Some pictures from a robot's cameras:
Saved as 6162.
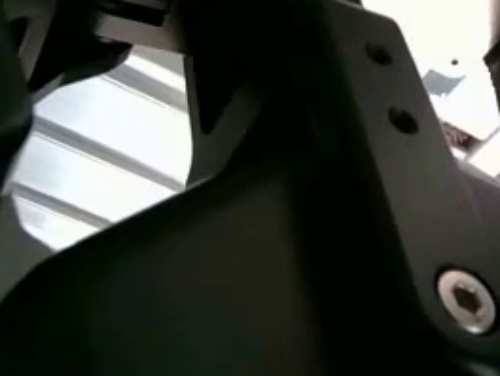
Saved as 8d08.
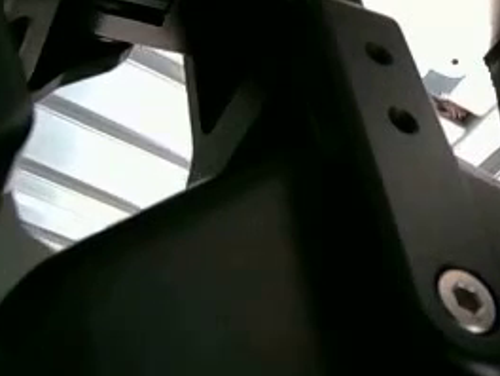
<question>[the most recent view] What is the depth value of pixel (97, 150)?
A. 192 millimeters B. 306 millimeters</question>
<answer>B</answer>
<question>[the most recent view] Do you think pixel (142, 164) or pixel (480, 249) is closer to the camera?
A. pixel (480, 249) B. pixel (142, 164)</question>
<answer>A</answer>
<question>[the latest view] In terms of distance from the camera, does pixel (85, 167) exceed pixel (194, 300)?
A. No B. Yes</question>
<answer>B</answer>
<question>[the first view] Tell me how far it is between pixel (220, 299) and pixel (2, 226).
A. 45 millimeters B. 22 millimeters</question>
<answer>B</answer>
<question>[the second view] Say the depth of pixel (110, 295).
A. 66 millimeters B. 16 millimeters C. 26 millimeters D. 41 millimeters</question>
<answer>A</answer>
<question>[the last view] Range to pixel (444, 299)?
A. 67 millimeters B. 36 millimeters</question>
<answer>A</answer>
